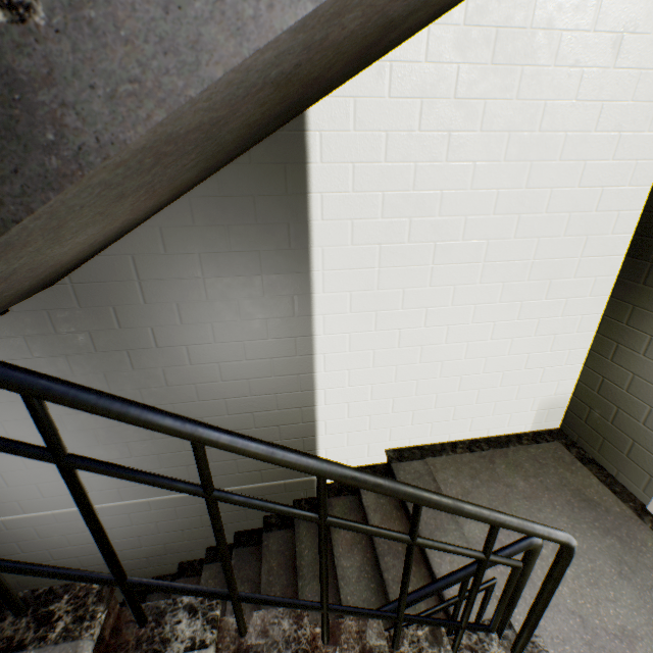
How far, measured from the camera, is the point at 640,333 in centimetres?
250

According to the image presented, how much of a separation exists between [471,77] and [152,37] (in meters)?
2.04

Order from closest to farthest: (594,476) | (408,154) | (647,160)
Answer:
(408,154)
(647,160)
(594,476)

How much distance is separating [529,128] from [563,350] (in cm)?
188

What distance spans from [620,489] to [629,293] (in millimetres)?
1598

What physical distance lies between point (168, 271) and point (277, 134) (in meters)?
1.08

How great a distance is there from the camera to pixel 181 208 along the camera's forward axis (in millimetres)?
1973

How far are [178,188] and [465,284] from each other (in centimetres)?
202

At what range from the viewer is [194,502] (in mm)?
3031

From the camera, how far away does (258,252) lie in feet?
7.05

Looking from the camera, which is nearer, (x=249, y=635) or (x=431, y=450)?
(x=249, y=635)

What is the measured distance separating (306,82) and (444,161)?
132 centimetres

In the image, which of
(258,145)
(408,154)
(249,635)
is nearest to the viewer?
(249,635)

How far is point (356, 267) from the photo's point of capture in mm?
2291

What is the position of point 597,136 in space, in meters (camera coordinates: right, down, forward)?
(1.78, -1.25, 2.15)

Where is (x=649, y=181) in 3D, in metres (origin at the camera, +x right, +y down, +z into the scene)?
(2.31, -1.04, 2.33)

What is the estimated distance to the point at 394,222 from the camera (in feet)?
7.21

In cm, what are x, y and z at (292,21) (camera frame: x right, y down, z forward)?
(-6, -49, 53)

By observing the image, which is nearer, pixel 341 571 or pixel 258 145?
pixel 258 145

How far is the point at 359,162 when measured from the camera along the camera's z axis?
2.01 m

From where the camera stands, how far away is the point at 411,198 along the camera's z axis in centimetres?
214

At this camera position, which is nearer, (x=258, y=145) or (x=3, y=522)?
(x=258, y=145)

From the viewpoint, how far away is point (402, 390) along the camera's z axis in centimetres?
282
